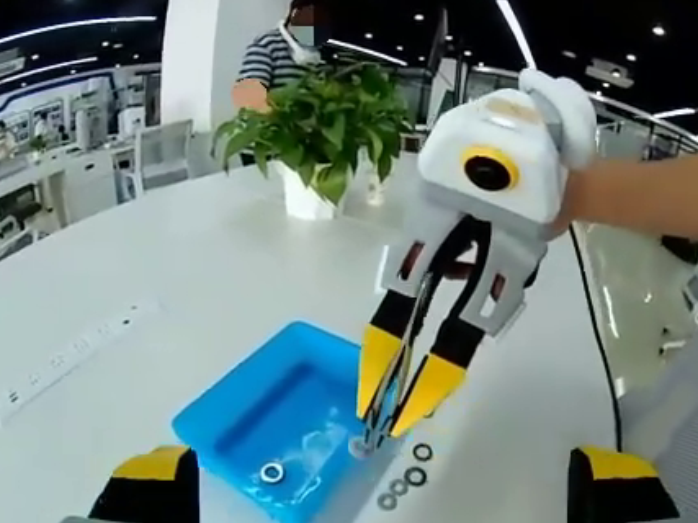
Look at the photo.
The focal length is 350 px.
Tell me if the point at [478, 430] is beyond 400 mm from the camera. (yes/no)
no
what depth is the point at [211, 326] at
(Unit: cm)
~39.9 cm
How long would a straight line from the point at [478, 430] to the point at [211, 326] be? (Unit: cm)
~32.6 cm
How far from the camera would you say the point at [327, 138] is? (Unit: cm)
~60.3 cm
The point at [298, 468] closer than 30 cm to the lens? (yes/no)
yes
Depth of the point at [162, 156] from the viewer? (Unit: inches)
~85.9 in
